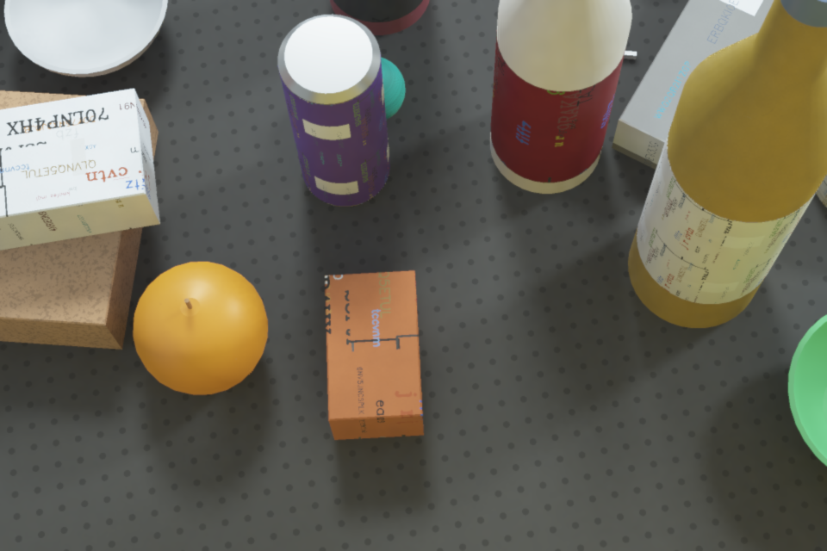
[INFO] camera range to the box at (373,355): 0.73 meters
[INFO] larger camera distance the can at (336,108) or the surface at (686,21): the surface at (686,21)
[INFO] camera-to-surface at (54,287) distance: 0.75 meters
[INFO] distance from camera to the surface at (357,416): 0.72 meters
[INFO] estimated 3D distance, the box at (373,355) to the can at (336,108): 0.14 meters
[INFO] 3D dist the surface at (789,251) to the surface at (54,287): 0.42 meters
